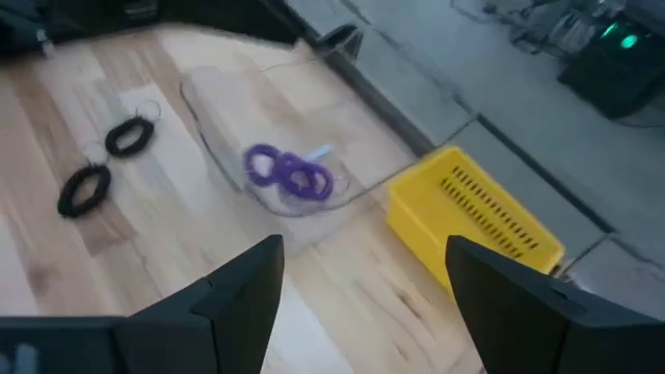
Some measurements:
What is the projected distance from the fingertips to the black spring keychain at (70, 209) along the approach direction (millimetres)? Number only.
178

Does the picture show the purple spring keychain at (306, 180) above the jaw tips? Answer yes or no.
Yes.

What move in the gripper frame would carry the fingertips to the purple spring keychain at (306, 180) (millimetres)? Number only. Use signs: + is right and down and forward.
-41, 62, 243

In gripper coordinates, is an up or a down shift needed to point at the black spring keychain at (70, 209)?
down

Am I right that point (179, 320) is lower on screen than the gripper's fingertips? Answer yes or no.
Yes.

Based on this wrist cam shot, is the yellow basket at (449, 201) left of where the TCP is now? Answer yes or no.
No.

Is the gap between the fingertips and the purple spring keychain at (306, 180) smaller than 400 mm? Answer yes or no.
Yes.

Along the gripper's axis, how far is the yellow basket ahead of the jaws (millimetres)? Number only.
272

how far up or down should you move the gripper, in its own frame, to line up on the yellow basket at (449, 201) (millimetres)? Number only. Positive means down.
97

